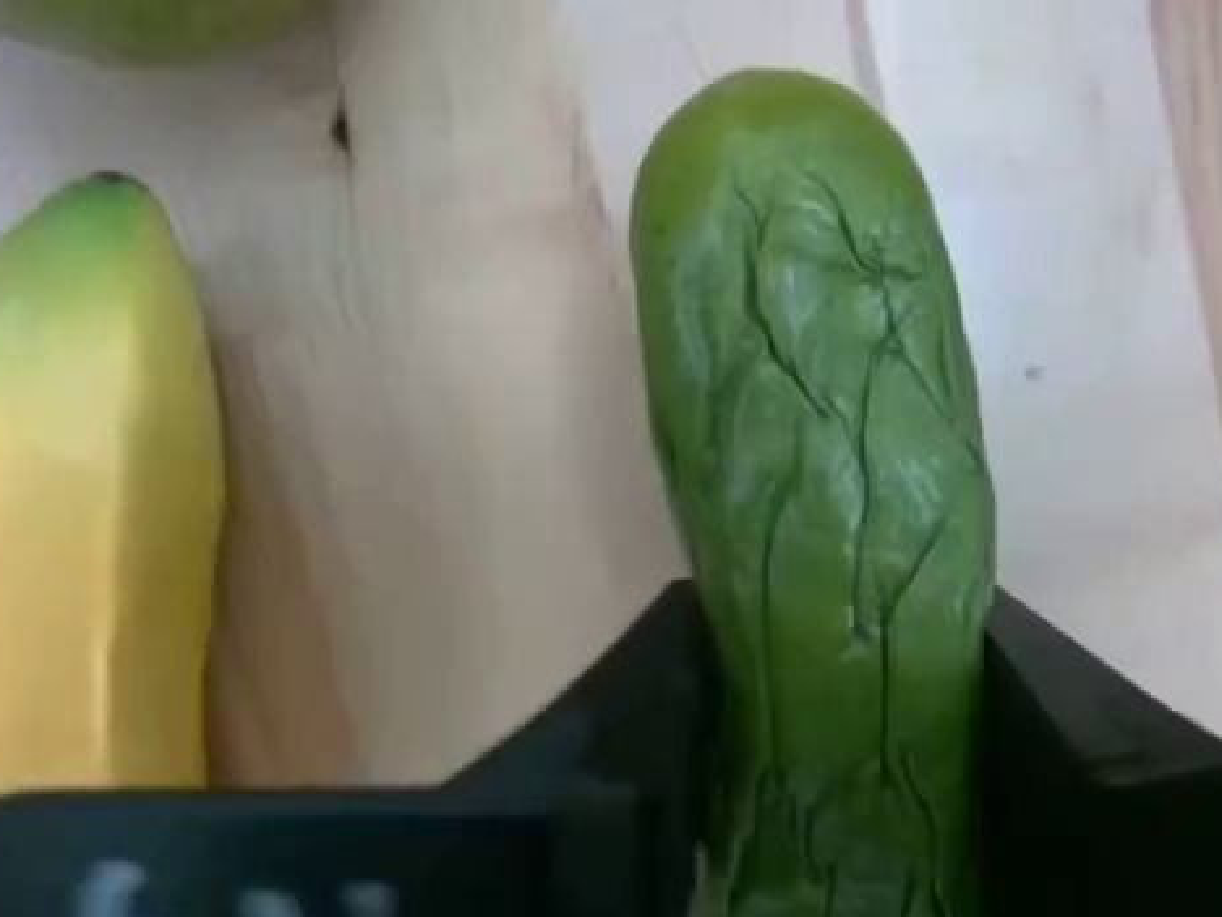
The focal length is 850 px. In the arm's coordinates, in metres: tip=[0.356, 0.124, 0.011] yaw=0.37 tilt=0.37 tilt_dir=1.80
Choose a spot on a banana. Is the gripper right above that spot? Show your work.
Banana: at (35, 497)
Going straight down, the gripper lands at: (798, 617)
Offset right in the picture ≈ -0.088 m
Offset up in the picture ≈ 0.016 m
Picture right, in the arm's axes = (cos(yaw), sin(yaw)) = (cos(0.37), sin(0.37)) = (0.932, 0.362)
Picture up, in the arm's axes = (-sin(yaw), cos(yaw)) = (-0.362, 0.932)
Move = offset right × picture right + offset up × picture up = -0.088 × (0.932, 0.362) + 0.016 × (-0.362, 0.932) = (-0.088, -0.017) m
Goal = tip + move = (0.356, 0.124) + (-0.088, -0.017) = (0.268, 0.107) m
Distance to move = √((-0.088)² + (-0.017)²) = 0.090 m
Lined up (within 0.02 m)? 0.090 ≥ 0.02, so no
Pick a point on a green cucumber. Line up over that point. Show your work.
Green cucumber: at (821, 393)
Going straight down, the gripper lands at: (798, 617)
Offset right in the picture ≈ -0.003 m
Offset up in the picture ≈ 0.027 m
Picture right, in the arm's axes = (cos(yaw), sin(yaw)) = (cos(0.37), sin(0.37)) = (0.932, 0.362)
Picture up, in the arm's axes = (-sin(yaw), cos(yaw)) = (-0.362, 0.932)
Move = offset right × picture right + offset up × picture up = -0.003 × (0.932, 0.362) + 0.027 × (-0.362, 0.932) = (-0.013, 0.024) m
Goal = tip + move = (0.356, 0.124) + (-0.013, 0.024) = (0.343, 0.148) m
Distance to move = √((-0.013)² + 0.024²) = 0.027 m
Already lined up (within 0.02 m)? 0.027 ≥ 0.02, so no
